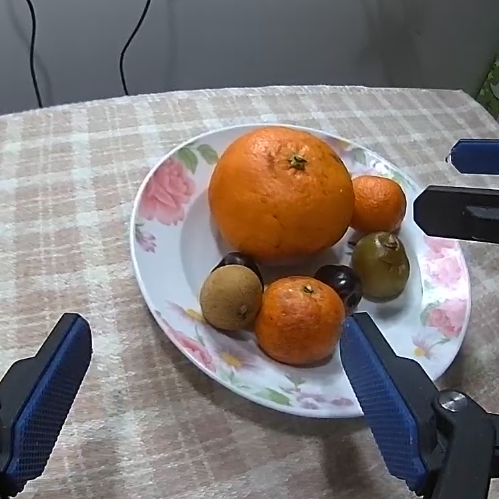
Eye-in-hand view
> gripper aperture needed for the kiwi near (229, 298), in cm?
2.5 cm
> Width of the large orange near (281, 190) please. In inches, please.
2.7 in
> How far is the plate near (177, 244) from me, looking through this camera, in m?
0.196 m
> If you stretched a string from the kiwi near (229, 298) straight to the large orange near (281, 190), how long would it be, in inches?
2.1 in
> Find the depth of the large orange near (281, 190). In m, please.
0.177 m
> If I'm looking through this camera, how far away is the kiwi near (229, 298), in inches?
6.2 in
